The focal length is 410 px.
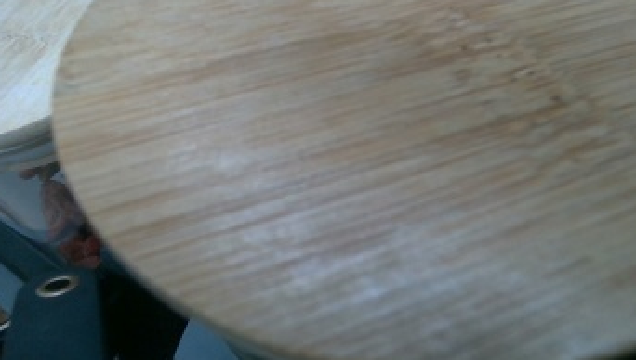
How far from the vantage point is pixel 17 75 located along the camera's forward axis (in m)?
0.09

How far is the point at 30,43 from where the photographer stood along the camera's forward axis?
101 millimetres

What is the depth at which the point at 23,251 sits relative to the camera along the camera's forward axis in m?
0.15

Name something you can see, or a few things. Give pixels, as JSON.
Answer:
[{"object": "round bamboo lid", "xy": [400, 160]}]

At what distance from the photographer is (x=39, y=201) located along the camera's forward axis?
0.358 feet

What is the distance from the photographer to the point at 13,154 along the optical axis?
0.295 ft
